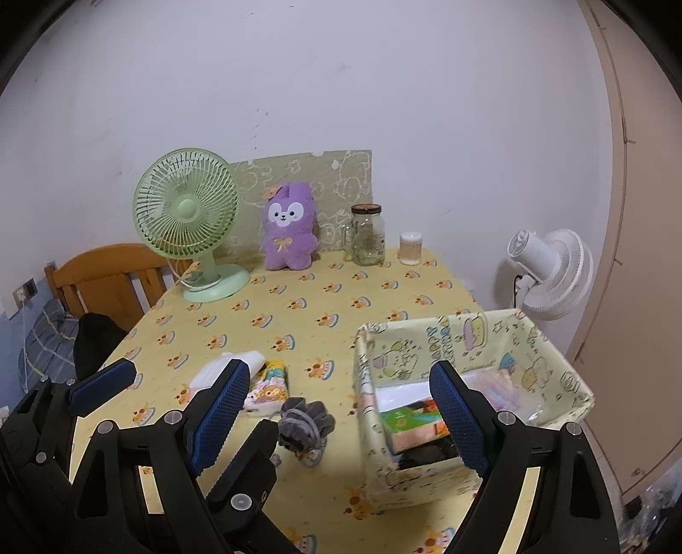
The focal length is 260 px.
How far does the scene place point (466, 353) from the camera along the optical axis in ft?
0.881

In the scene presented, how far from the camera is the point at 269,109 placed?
544mm

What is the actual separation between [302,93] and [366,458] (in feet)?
2.432

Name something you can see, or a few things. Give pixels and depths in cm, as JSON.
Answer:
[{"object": "white fan", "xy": [550, 273], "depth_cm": 56.6}, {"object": "grey drawstring pouch", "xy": [304, 422], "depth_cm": 22.7}, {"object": "cartoon tissue pack", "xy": [268, 390], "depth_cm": 27.8}, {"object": "printed fabric basket", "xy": [469, 337], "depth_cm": 26.0}, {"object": "folded white cloth", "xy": [211, 370], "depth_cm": 28.2}, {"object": "purple plush", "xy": [290, 230], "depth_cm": 60.3}]

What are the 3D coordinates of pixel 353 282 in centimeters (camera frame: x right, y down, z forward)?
(3.1, -2.3, 55.9)

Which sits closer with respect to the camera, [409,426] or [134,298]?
[409,426]

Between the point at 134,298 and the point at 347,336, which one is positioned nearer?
the point at 347,336

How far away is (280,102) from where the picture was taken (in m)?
0.539

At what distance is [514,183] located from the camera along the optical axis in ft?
2.085

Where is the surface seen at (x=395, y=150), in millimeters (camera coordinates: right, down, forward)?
(149, -378, 611)

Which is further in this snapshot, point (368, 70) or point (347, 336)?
point (368, 70)

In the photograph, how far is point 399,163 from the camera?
629 millimetres

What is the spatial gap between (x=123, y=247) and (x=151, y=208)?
488 mm

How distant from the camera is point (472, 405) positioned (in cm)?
7.9

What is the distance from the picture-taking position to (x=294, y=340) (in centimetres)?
39.9

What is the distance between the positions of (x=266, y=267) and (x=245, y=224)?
161mm

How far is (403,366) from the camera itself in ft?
0.889

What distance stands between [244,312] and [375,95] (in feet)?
2.025
